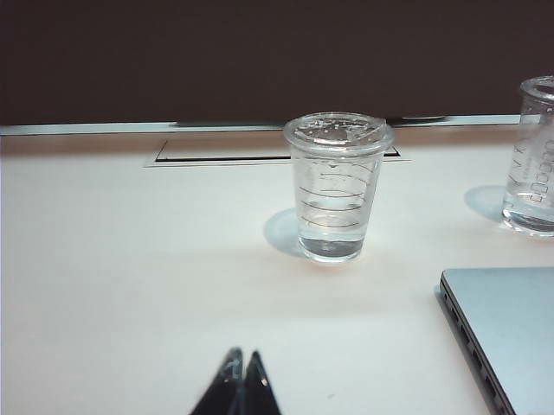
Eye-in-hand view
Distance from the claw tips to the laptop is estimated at 0.27 m.
